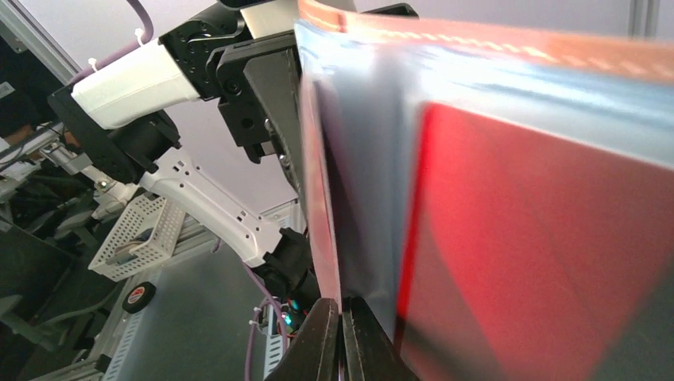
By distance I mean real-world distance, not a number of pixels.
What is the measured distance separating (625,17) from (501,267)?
871 millimetres

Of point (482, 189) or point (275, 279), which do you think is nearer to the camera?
point (482, 189)

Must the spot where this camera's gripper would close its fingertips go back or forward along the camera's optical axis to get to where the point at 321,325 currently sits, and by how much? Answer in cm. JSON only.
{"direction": "back", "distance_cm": 2.2}

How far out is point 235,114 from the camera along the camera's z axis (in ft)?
0.558

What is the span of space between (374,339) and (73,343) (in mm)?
2141

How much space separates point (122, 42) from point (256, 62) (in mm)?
634

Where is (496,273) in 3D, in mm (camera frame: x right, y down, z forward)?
(33, 16, 70)

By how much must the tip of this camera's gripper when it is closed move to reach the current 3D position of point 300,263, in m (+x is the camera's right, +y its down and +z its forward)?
(-0.059, 0.071, 0.414)

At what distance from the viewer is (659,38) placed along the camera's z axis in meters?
0.657

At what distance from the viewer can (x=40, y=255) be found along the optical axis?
6.038 feet

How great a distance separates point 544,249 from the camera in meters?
0.061

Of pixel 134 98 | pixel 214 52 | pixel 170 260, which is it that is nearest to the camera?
pixel 214 52

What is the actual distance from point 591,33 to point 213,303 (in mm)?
938

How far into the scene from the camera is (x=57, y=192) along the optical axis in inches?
119.64

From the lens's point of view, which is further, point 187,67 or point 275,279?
point 275,279

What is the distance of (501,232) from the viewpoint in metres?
0.065

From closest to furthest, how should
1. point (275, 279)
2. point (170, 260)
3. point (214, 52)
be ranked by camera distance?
point (214, 52) → point (275, 279) → point (170, 260)

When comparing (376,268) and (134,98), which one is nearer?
(376,268)

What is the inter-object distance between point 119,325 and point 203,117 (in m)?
0.510

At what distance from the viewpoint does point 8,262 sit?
1.690m

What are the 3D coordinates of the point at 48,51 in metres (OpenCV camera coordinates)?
(-0.515, -0.253, 0.600)

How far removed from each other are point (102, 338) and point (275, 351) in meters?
0.484

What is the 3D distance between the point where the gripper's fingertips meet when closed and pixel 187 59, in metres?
0.243

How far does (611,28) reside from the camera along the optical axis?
2.202 feet

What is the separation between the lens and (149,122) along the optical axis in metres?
0.415

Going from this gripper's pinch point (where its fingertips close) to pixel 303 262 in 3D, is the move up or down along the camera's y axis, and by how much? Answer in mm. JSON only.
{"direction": "down", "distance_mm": 70}

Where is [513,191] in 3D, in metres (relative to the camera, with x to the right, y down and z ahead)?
(0.031, 0.000, 0.061)
